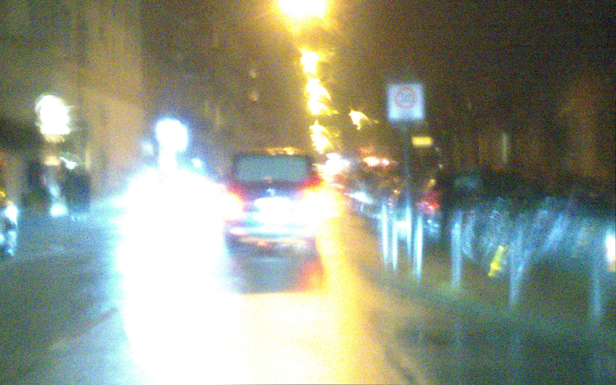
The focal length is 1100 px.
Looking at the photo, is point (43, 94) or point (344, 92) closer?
point (344, 92)

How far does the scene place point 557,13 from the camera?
2677cm

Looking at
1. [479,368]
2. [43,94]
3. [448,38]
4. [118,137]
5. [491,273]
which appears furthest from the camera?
[118,137]

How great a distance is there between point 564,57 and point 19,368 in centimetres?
2228

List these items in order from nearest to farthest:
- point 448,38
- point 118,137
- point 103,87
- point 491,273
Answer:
point 491,273 < point 448,38 < point 103,87 < point 118,137

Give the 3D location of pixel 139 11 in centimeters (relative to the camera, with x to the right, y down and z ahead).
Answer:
(-801, -847, 5282)

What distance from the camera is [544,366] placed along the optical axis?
8.73 m

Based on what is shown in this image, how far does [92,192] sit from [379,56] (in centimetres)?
1757

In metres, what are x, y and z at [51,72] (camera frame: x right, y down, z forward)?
(-7.84, -3.54, 33.89)

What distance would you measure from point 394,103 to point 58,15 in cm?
1843

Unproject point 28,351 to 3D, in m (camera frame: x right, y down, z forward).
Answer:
(-2.33, 1.36, 9.25)

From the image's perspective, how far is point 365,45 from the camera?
1847 cm

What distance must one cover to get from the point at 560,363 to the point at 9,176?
24.8 m

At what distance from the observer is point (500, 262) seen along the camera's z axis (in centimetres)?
1471

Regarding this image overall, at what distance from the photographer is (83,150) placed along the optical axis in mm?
40830

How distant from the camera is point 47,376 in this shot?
8.03 meters

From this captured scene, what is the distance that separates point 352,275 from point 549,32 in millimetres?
14220

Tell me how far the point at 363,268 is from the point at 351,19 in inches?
162

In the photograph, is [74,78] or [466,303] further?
[74,78]

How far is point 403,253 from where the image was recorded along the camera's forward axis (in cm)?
1845

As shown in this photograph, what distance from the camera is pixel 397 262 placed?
18463mm

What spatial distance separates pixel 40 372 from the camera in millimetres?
8204

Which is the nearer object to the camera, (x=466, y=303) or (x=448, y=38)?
(x=466, y=303)
